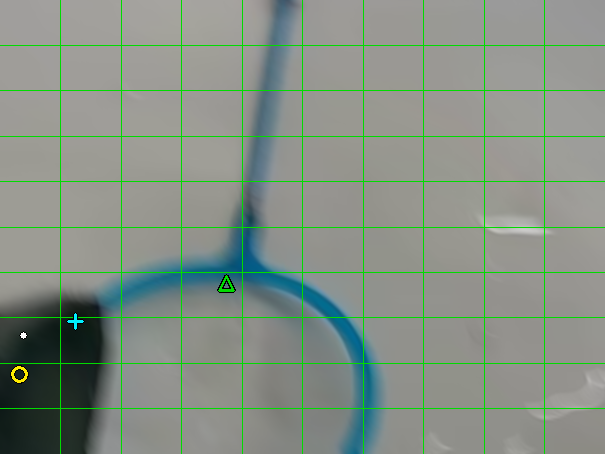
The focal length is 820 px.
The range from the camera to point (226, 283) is 164 millimetres.
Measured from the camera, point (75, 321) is 89 millimetres away.
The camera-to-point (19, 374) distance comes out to 72 millimetres.
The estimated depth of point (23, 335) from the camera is 74 millimetres.
